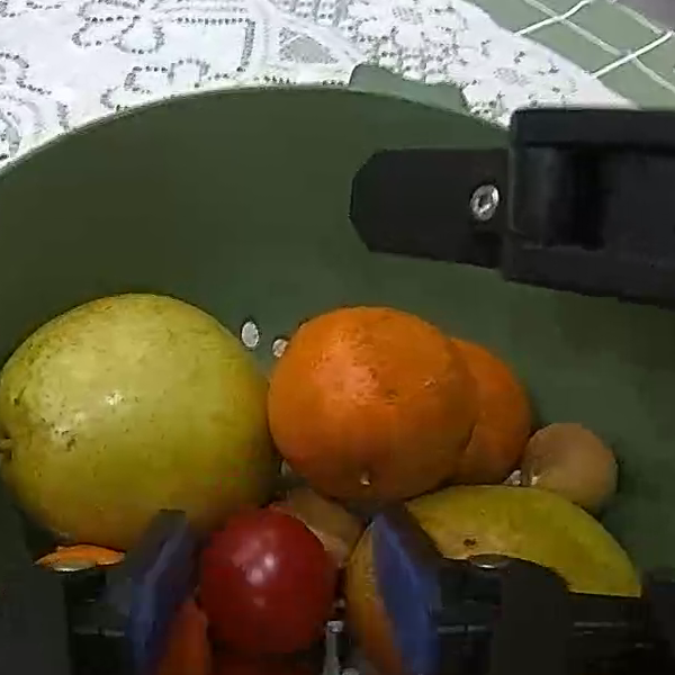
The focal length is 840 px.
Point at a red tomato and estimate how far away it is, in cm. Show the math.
Location: (266, 569)
Edge pixels: (267, 510), (267, 655)
Apparent span = 655 - 510 = 145 px
True span ~ 3.2 cm
Distance = focal length * true span / apparent span = 840 * 3.2 / 145 = 18.5 cm
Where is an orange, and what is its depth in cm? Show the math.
Location: (372, 396)
Edge pixels: (268, 405), (475, 405)
Apparent span = 475 - 268 = 207 px
True span ~ 4.5 cm
Distance = focal length * true span / apparent span = 840 * 4.5 / 207 = 18.3 cm
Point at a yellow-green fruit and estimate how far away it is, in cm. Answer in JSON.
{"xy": [128, 412], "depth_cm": 17.5}
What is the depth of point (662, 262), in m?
0.08
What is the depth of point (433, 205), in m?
0.13
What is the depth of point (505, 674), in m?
0.08
